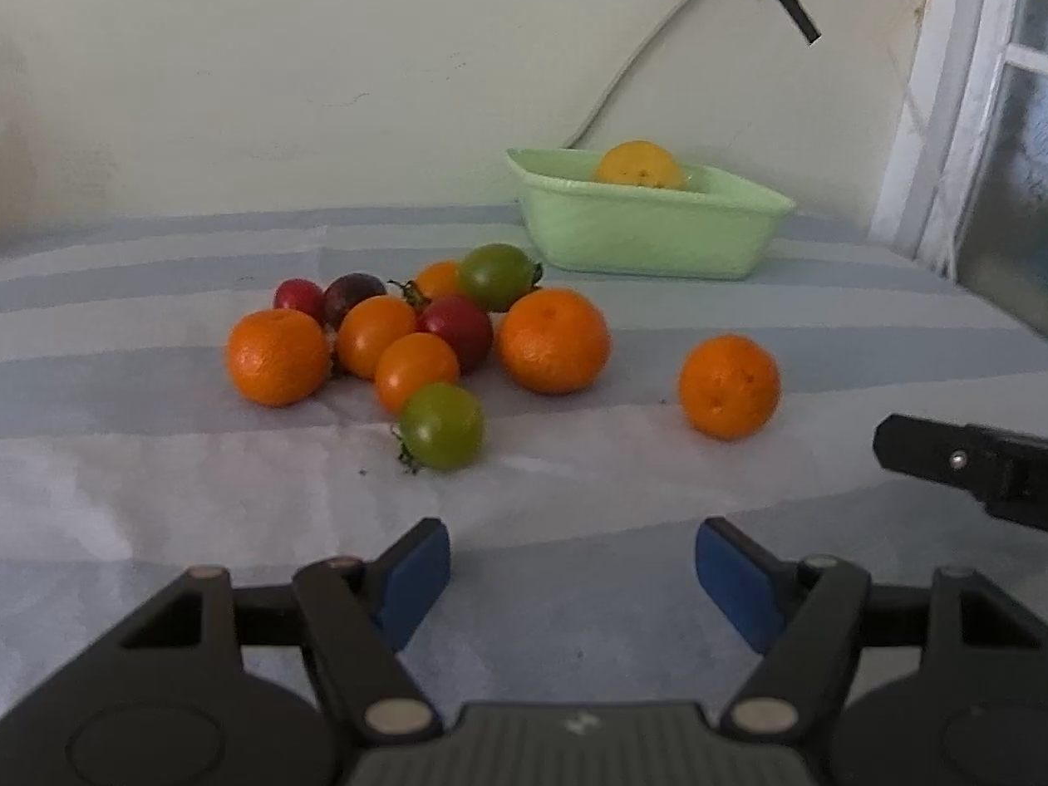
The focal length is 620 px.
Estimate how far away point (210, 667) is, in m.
0.061
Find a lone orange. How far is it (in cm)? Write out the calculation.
Pixel: (728, 386)
Endpoints: (713, 337), (746, 437)
Span in the image = √((746 - 713)² + (437 - 337)²) = 105 px
Actual span ≈ 3.8 cm
Depth = focal length × actual span / span in the image = 620 × 3.8 / 105 = 22.4 cm
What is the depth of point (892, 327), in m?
0.350
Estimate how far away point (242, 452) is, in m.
0.182
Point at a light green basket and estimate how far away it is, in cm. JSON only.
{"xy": [649, 233], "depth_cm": 34.1}
